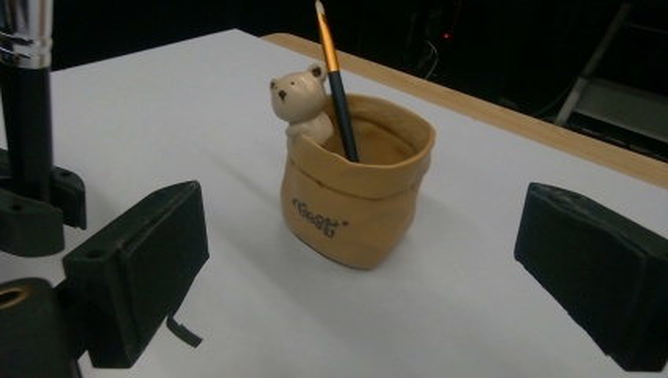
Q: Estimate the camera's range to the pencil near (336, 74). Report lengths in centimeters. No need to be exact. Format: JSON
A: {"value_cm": 20}
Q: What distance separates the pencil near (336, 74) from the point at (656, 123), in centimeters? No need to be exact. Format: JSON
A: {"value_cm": 157}
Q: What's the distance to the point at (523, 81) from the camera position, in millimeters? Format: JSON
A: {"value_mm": 1538}
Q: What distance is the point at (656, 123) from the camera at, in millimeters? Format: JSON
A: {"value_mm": 1233}
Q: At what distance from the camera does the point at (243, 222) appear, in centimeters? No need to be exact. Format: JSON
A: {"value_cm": 23}
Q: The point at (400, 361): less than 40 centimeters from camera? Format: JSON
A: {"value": true}
